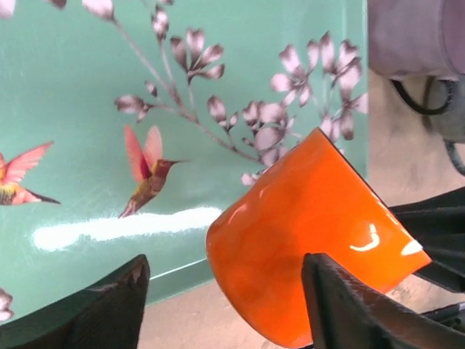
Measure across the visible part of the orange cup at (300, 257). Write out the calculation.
Real size ≈ 8.3 cm
Edges: (237, 311), (374, 194)
Apparent size = √((374 - 237)² + (311 - 194)²) = 180 px
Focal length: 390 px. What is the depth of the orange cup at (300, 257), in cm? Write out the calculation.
Depth = focal length · real size / apparent size = 390 · 8.3 / 180 = 18.0 cm
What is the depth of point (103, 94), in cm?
24.9
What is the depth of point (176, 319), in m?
0.323
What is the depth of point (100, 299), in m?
0.099
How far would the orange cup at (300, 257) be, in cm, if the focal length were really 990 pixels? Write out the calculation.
Depth = focal length · real size / apparent size = 990 · 8.3 / 180 = 45.6 cm
